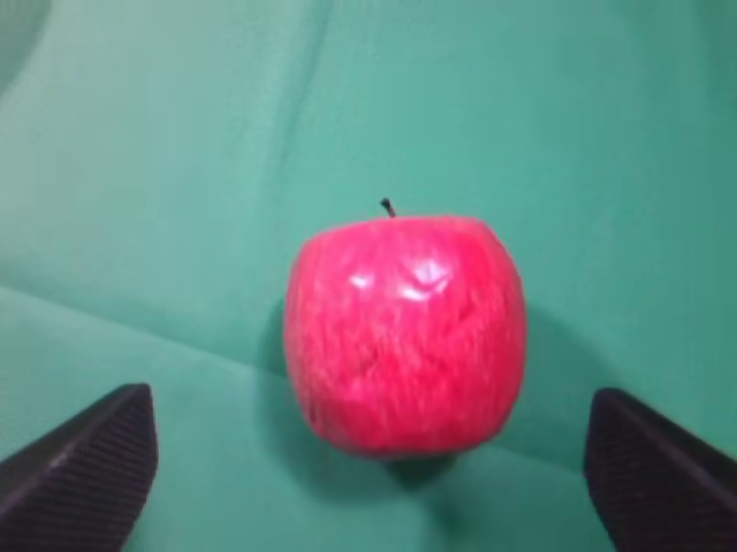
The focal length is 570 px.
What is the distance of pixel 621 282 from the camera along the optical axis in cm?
22.0

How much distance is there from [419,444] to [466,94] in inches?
5.81

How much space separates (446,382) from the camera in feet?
0.47

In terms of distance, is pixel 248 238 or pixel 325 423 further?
pixel 248 238

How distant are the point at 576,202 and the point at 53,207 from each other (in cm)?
20.6

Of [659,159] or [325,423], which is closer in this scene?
[325,423]

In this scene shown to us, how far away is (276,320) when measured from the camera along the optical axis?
8.57 inches

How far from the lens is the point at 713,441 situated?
0.21 metres

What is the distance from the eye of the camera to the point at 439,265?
146 millimetres

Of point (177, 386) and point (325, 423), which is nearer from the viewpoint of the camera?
point (325, 423)

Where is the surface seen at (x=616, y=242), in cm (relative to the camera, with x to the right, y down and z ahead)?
(9.7, -1.0, 22.3)

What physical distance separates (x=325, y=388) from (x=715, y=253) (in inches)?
6.59

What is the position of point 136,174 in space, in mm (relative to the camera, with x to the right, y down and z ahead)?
(-92, -37, 228)

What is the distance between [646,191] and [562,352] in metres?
0.07

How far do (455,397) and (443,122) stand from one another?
12.7 centimetres

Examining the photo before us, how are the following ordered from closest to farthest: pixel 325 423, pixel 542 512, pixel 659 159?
pixel 325 423 < pixel 542 512 < pixel 659 159

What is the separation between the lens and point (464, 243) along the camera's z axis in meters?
0.15

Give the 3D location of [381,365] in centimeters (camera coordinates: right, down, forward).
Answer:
(0.4, 2.5, 14.2)

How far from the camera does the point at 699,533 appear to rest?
0.08 metres

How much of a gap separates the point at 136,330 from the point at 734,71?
0.857 ft

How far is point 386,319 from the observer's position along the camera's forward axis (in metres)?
0.14

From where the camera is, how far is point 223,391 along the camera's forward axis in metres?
0.21

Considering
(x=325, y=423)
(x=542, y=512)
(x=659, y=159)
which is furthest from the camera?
(x=659, y=159)
